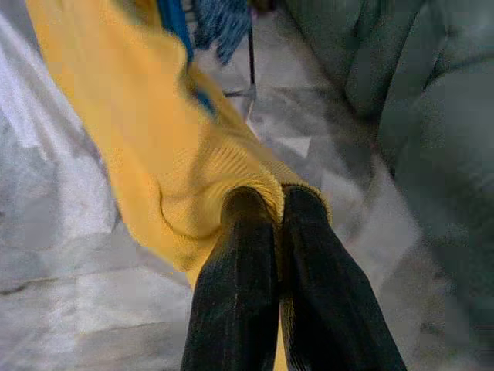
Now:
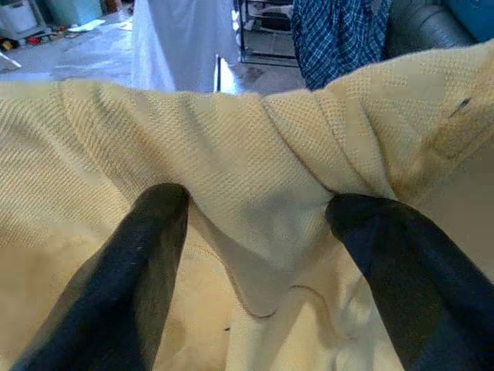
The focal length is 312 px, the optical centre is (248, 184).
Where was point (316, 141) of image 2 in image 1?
moved
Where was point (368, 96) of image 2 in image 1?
moved
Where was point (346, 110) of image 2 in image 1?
moved
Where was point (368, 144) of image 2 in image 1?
moved
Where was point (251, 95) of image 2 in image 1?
moved
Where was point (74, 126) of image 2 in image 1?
moved
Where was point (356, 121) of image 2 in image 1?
moved
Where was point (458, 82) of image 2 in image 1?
moved
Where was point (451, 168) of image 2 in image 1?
moved
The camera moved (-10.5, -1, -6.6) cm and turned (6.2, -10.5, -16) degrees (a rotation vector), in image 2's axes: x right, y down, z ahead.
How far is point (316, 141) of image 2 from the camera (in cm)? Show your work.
In image 1: it moved, so can't triangulate
Depth: about 8.3 cm
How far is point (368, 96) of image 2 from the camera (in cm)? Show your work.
In image 1: it moved, so can't triangulate
Depth: about 7.9 cm
